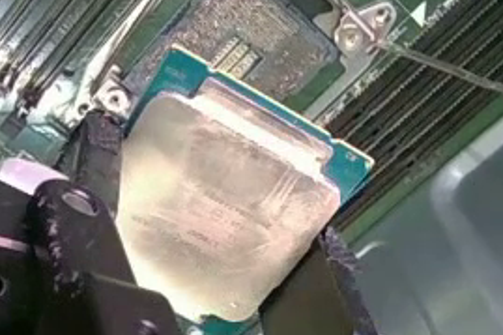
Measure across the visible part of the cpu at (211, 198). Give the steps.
Physical span ≈ 4.3 cm
Opposite edges: (121, 145), (305, 253)
Apparent span = √((305 - 121)² + (253 - 145)²) = 213 px
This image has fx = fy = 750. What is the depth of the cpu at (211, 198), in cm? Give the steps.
Distance from the camera = focal length · physical span / apparent span = 750 · 4.3 / 213 = 15.1 cm
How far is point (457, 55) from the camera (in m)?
0.259
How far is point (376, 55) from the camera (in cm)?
26.0
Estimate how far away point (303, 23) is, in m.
0.252
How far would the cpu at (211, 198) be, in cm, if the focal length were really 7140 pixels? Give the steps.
Distance from the camera = focal length · physical span / apparent span = 7140 · 4.3 / 213 = 144.1 cm
